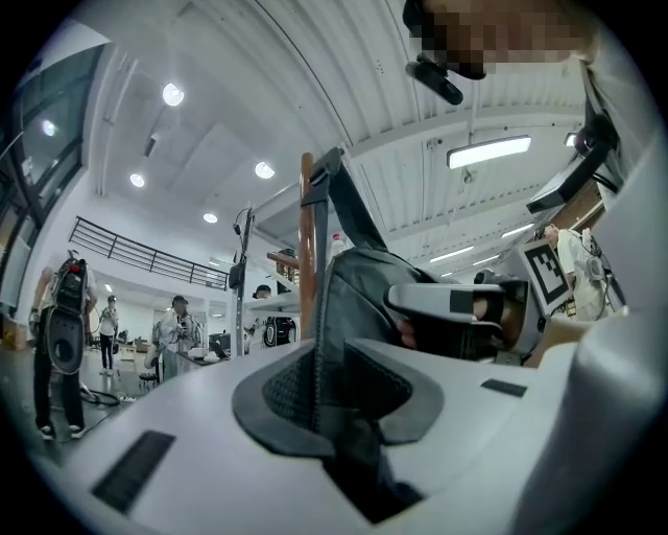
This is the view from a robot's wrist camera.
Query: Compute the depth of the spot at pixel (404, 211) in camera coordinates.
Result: Estimated at 232 cm.
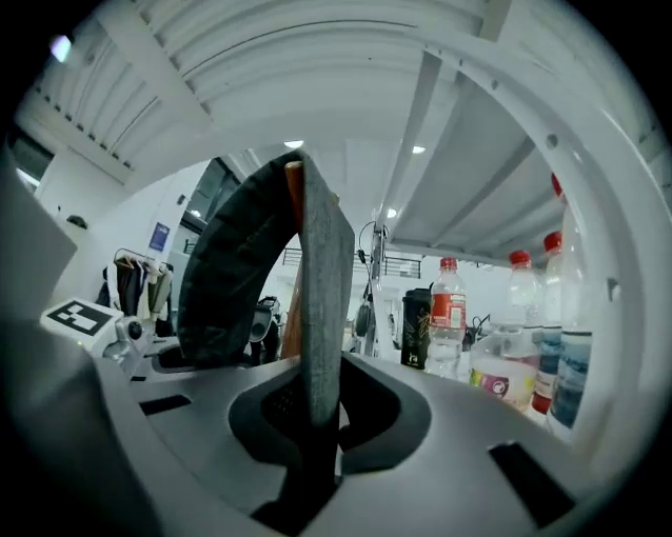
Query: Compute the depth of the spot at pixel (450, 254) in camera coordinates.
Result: Estimated at 57 cm.
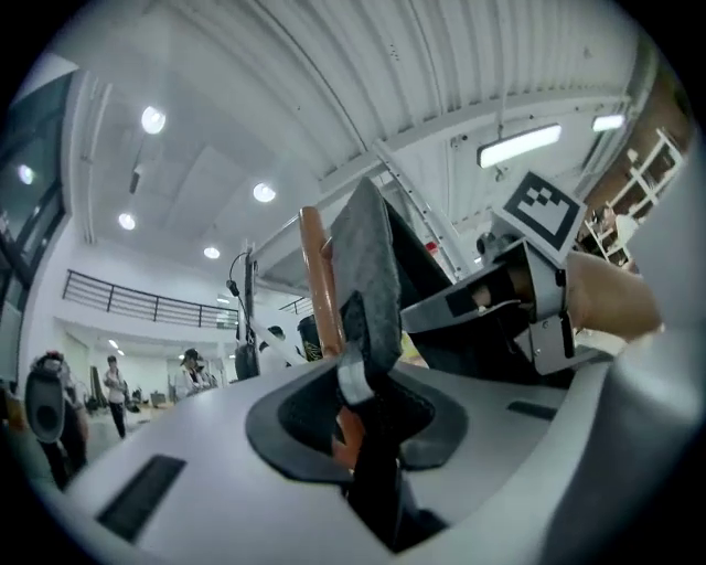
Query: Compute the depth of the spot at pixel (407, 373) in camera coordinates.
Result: Estimated at 7 cm.
